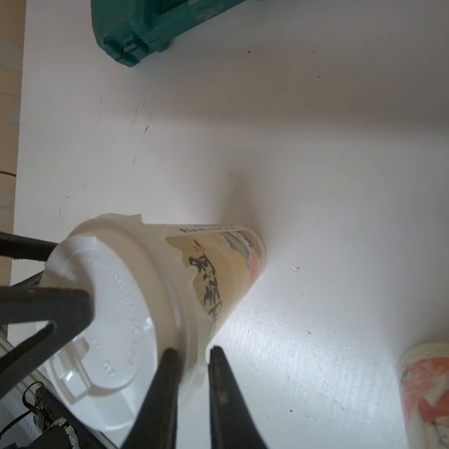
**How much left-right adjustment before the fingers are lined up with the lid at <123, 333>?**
Left: 1.1 inches.

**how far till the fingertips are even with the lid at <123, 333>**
0.6 inches.

